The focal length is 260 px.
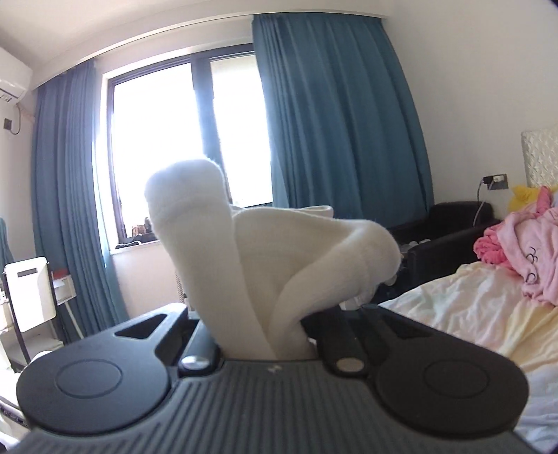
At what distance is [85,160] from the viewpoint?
1.399 meters

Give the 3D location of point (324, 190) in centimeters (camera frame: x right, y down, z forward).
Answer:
(28.6, -22.6, 161.5)

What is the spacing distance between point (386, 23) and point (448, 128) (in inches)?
42.69

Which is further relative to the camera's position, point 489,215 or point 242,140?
point 242,140

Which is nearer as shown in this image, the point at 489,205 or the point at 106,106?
the point at 489,205

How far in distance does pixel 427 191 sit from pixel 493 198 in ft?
2.055

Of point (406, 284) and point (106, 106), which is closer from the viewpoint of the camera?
point (406, 284)

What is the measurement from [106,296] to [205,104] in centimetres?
151.1

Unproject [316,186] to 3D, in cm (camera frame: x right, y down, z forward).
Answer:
(23.4, -25.3, 160.9)

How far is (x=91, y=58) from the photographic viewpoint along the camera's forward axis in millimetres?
1310

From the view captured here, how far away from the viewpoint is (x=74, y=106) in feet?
4.480

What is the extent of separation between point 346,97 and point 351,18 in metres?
0.828

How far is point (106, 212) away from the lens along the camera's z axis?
5.050 feet

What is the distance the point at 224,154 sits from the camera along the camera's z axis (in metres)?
1.761

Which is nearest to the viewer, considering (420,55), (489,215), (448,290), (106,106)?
(448,290)

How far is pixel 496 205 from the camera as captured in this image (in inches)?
43.62

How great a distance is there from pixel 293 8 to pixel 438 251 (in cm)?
185.0

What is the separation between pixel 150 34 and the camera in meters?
1.343

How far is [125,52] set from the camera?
1.470 meters

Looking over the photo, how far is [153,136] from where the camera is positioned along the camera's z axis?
1720mm

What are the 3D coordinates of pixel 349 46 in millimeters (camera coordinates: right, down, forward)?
(550, -1368, 1603)

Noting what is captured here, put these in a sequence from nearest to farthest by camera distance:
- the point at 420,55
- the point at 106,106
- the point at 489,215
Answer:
the point at 489,215
the point at 420,55
the point at 106,106

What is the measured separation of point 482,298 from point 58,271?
2193 millimetres
